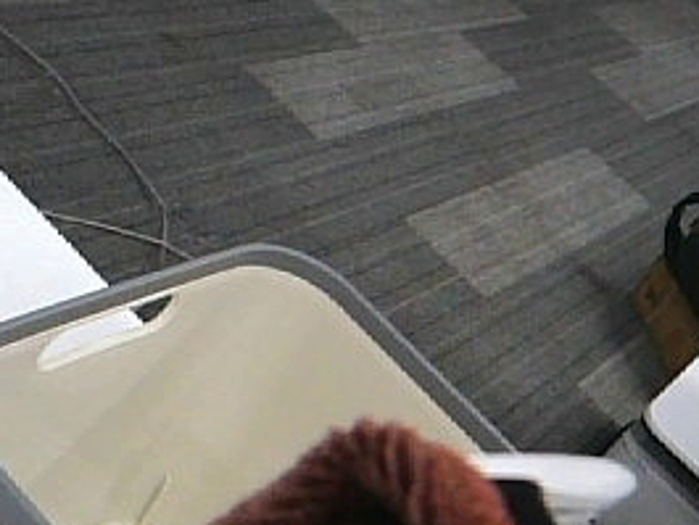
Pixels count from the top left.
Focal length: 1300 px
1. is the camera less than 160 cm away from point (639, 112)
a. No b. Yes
a.
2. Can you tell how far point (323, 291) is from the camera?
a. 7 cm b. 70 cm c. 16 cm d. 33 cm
b.
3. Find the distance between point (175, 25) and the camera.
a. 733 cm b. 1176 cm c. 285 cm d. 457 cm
c.
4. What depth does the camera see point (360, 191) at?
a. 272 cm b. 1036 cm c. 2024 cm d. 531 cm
a.
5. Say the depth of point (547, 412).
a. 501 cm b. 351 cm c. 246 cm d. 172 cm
c.
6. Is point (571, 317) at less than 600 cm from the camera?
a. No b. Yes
b.
